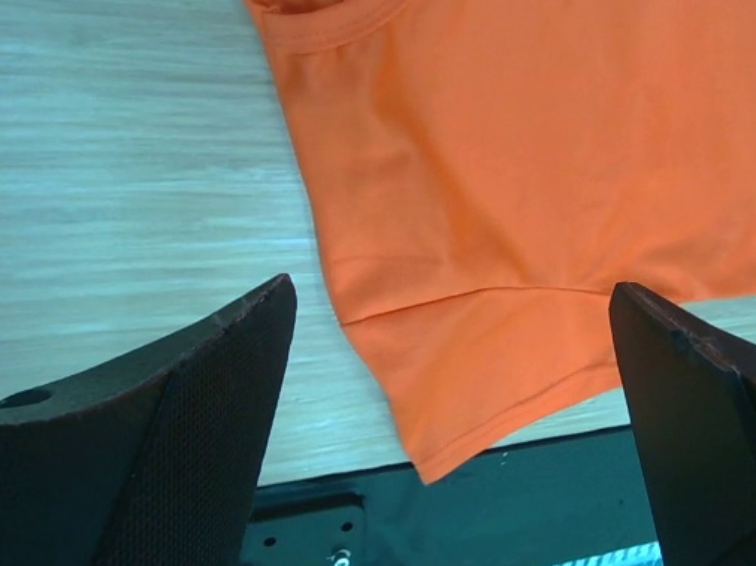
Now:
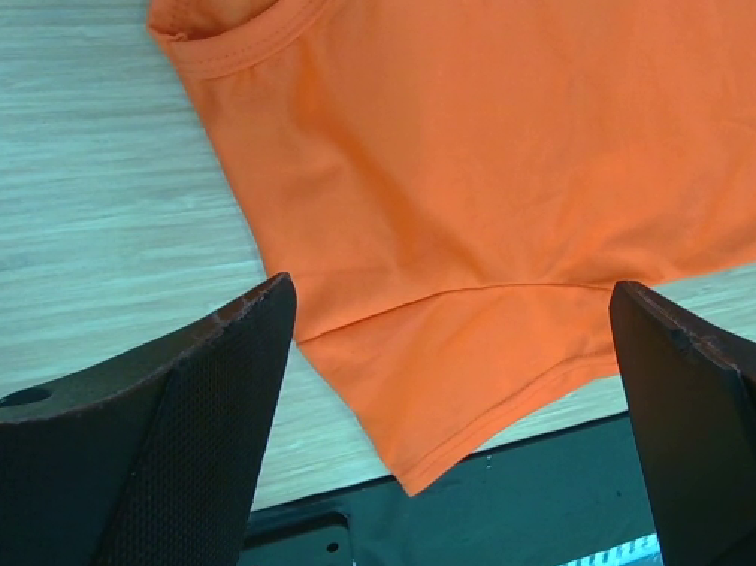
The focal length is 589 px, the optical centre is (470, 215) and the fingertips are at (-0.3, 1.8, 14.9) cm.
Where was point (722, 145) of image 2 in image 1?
out of view
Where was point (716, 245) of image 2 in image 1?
[746, 270]
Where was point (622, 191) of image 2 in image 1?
[666, 208]
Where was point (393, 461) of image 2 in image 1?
[413, 448]
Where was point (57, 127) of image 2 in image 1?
[141, 86]
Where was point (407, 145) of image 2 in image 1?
[473, 141]
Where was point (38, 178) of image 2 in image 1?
[116, 134]
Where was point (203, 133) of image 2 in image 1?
[280, 108]
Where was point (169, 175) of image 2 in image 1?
[242, 146]
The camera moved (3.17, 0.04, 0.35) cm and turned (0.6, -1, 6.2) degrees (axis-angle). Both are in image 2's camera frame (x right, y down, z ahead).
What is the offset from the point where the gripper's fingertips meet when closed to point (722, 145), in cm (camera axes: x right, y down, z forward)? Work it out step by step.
In image 1: out of view, so can't triangulate
Depth by eye ≈ 33.6 cm
Right of the camera = (x - centre x) × depth / focal length = (722 - 470) × 33.6 / 589 = 14.4 cm
Down from the camera = (y - centre y) × depth / focal length = (145 - 215) × 33.6 / 589 = -4.0 cm
From the fingertips = (right, down, depth) - fingertips = (14.4, -4.0, 33.6) - (-0.3, 1.8, 14.9) = (14.7, -5.8, 18.7) cm
Between the fingers? no
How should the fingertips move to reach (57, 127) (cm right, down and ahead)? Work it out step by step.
In image 1: (141, 86)
Lens distortion: small
With the camera's turn undone = (141, 86) rotated by (-0.6, 1, -6.2) degrees = (143, 129)
Shift in x = 143 - 57 = 86 px
Pixels from centre = 143 - 470 = -327 px
Depth = (focal length × move right - pixels from centre × move ahead) / shift = (589 × 3.17 - (-327) × 0.35) / 86 = (1867.13 - (-114.45)) / 86 = 1981.58 / 86 = 23.0 cm
Right of the camera ≈ -16.4 cm
Down from the camera ≈ -3.5 cm
From the fingertips = (right, down, depth) - fingertips = (-16.4, -3.5, 23.0) - (-0.3, 1.8, 14.9) = (-16.1, -5.3, 8.1) cm
Between the fingers? no
